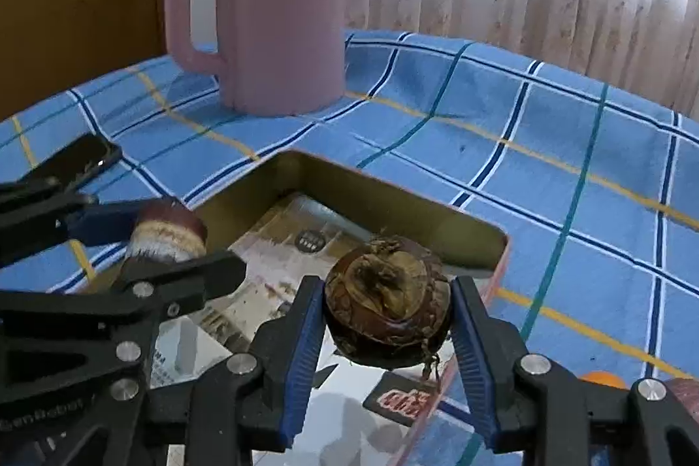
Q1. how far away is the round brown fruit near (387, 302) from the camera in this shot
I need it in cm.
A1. Depth: 10.4 cm.

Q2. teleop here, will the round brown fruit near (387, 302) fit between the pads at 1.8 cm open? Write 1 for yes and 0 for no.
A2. 0

